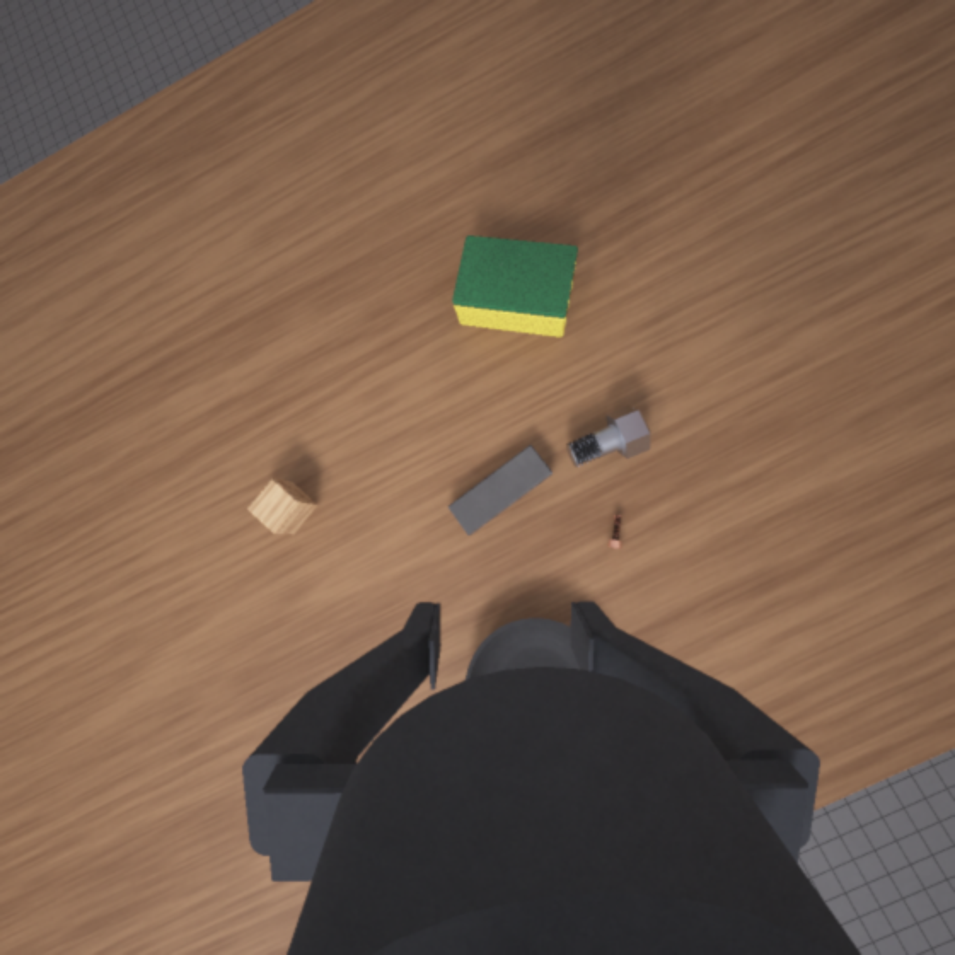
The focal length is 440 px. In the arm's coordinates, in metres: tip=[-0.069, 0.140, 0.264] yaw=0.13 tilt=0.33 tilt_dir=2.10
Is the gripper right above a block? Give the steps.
Block: at (500, 490)
Spot straight below the gripper: (521, 575)
Error right in the picture ≈ -0.015 m
Error up in the picture ≈ 0.062 m
Picture right, in the arm's axes = (cos(yaw), sin(yaw)) = (cos(0.13), sin(0.13)) = (0.992, 0.130)
Picture up, in the arm's axes = (-sin(yaw), cos(yaw)) = (-0.130, 0.992)
Move = error right × picture right + error up × picture up = -0.015 × (0.992, 0.130) + 0.062 × (-0.130, 0.992) = (-0.023, 0.060) m
Goal = tip + move = (-0.069, 0.140) + (-0.023, 0.060) = (-0.092, 0.200) m
Distance to move = √((-0.023)² + 0.060²) = 0.064 m
Lined up (within 0.02 m)? 0.064 ≥ 0.02, so no
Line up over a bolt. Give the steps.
Bolt: at (616, 532)
Spot straight below the gripper: (521, 575)
Error right in the picture ≈ 0.069 m
Error up in the picture ≈ 0.031 m
Picture right, in the arm's axes = (cos(yaw), sin(yaw)) = (cos(0.13), sin(0.13)) = (0.992, 0.130)
Picture up, in the arm's axes = (-sin(yaw), cos(yaw)) = (-0.130, 0.992)
Move = error right × picture right + error up × picture up = 0.069 × (0.992, 0.130) + 0.031 × (-0.130, 0.992) = (0.064, 0.040) m
Goal = tip + move = (-0.069, 0.140) + (0.064, 0.040) = (-0.005, 0.180) m
Distance to move = √(0.064² + 0.040²) = 0.075 m
Lined up before the move (within 0.02 m)? 0.075 ≥ 0.02, so no
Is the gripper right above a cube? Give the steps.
Cube: at (282, 507)
Spot straight below the gripper: (521, 575)
Error right in the picture ≈ -0.177 m
Error up in the picture ≈ 0.050 m
Picture right, in the arm's axes = (cos(yaw), sin(yaw)) = (cos(0.13), sin(0.13)) = (0.992, 0.130)
Picture up, in the arm's axes = (-sin(yaw), cos(yaw)) = (-0.130, 0.992)
Move = error right × picture right + error up × picture up = -0.177 × (0.992, 0.130) + 0.050 × (-0.130, 0.992) = (-0.182, 0.027) m
Goal = tip + move = (-0.069, 0.140) + (-0.182, 0.027) = (-0.251, 0.167) m
Distance to move = √((-0.182)² + 0.027²) = 0.184 m
Lined up (within 0.02 m)? 0.184 ≥ 0.02, so no
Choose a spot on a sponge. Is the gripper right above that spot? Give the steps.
Sponge: at (515, 285)
Spot straight below the gripper: (521, 575)
Error right in the picture ≈ -0.001 m
Error up in the picture ≈ 0.211 m
Picture right, in the arm's axes = (cos(yaw), sin(yaw)) = (cos(0.13), sin(0.13)) = (0.992, 0.130)
Picture up, in the arm's axes = (-sin(yaw), cos(yaw)) = (-0.130, 0.992)
Move = error right × picture right + error up × picture up = -0.001 × (0.992, 0.130) + 0.211 × (-0.130, 0.992) = (-0.028, 0.209) m
Goal = tip + move = (-0.069, 0.140) + (-0.028, 0.209) = (-0.097, 0.349) m
Distance to move = √((-0.028)² + 0.209²) = 0.211 m
Lined up (within 0.02 m)? 0.211 ≥ 0.02, so no
